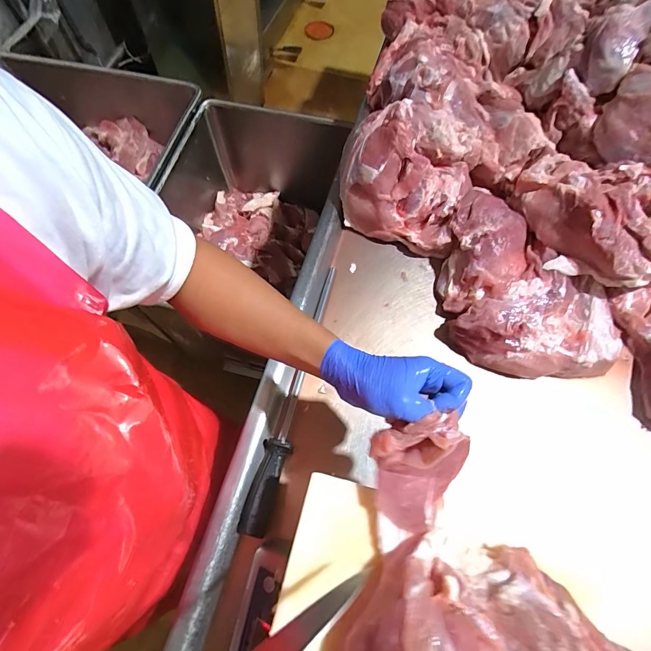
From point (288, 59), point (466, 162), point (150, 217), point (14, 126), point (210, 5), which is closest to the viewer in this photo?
point (14, 126)

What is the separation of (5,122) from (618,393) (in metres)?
0.74

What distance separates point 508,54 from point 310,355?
2.393 feet

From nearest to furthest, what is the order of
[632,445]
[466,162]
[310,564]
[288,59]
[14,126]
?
1. [14,126]
2. [310,564]
3. [632,445]
4. [466,162]
5. [288,59]

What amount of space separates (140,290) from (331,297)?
34.4 centimetres

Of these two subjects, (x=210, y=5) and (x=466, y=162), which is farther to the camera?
(x=210, y=5)

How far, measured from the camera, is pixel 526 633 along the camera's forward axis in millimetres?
285

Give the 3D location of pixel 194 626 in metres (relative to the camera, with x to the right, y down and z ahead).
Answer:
(-0.153, 0.352, 0.425)

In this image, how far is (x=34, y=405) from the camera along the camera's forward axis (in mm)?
178

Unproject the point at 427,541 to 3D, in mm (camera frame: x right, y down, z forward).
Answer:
(93, 196, 332)

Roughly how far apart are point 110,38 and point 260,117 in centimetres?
80.6

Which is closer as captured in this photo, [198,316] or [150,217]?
[150,217]

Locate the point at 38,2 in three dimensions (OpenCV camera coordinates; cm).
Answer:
(-84.5, -95.2, 107.4)

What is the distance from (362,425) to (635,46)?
2.307ft

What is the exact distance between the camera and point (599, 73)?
57.4 cm

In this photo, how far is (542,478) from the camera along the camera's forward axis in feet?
1.83

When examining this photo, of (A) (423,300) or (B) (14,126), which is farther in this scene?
(A) (423,300)

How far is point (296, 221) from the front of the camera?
1210 mm

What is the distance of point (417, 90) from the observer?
64.3 centimetres

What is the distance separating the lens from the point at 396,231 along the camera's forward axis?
0.62 meters

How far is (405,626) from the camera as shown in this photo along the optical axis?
27.9 centimetres

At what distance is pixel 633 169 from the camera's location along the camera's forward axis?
20.18 inches

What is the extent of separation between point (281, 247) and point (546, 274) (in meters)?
0.79
